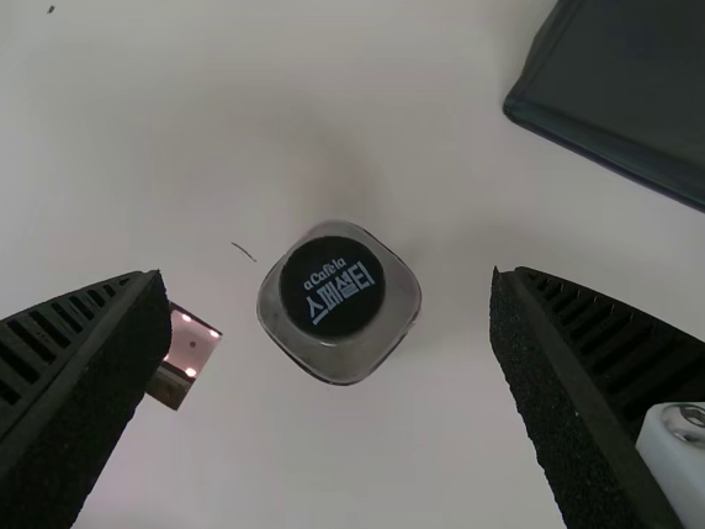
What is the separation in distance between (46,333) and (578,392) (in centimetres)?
9.2

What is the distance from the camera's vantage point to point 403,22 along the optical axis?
37.4 centimetres

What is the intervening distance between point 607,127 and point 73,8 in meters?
0.414

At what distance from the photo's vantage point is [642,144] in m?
0.317

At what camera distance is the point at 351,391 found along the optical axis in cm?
32.7

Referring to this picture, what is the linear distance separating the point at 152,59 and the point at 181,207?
0.123m

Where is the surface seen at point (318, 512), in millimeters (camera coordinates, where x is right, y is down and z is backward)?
(-22, 159, -314)

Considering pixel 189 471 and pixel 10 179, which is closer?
pixel 189 471

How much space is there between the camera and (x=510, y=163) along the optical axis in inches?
13.91

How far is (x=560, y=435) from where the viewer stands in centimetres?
7.7

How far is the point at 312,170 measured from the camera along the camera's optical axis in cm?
35.4

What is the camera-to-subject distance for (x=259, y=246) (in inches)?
13.58

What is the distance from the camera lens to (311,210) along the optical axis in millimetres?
349

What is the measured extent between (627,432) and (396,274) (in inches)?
5.91

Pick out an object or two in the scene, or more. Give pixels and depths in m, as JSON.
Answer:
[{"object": "bottle", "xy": [333, 287], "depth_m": 0.174}]

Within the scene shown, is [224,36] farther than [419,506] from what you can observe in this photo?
Yes

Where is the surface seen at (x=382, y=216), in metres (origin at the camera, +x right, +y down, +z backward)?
(0.022, -0.035, -0.347)
